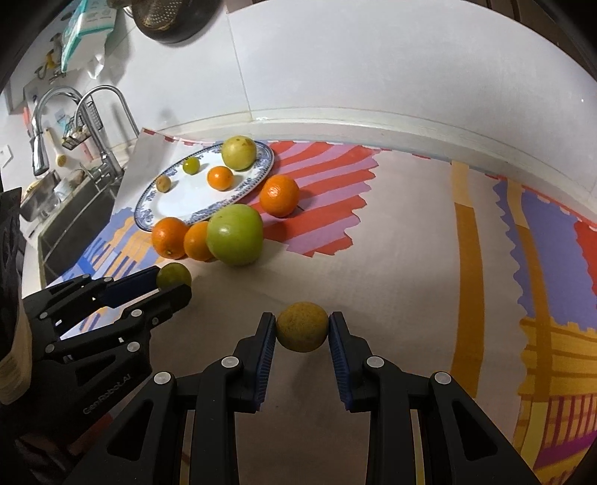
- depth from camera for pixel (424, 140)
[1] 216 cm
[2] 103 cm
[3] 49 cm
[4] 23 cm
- [4]
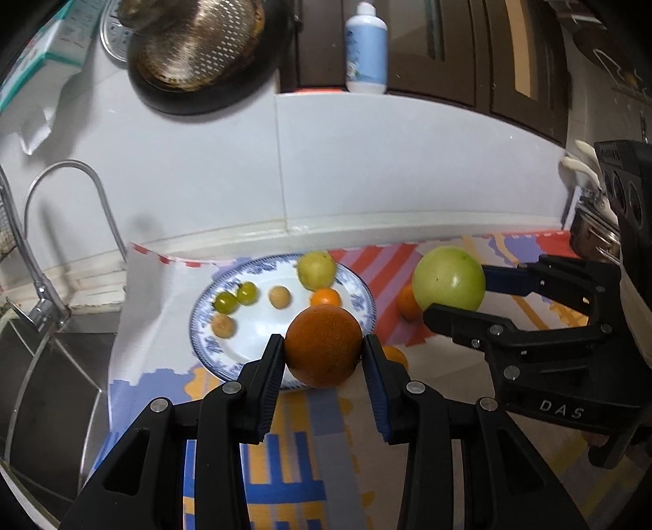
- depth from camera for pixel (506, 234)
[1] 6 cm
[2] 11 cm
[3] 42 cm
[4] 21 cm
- [3]
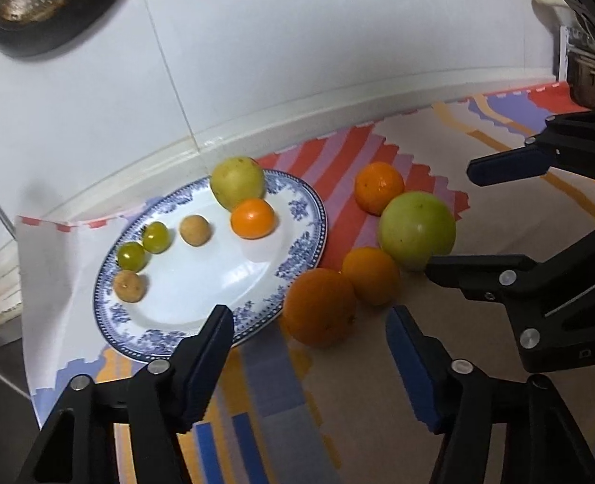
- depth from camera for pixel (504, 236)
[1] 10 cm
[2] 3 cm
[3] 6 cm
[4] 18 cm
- [4]
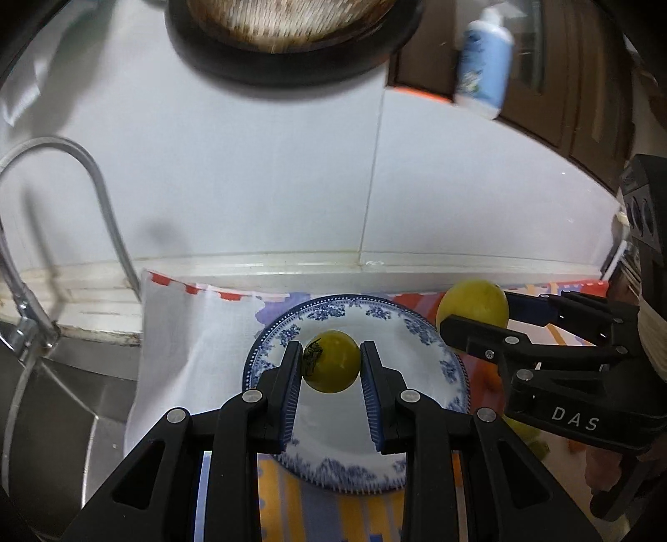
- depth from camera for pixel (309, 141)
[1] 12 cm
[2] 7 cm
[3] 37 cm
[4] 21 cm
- [4]
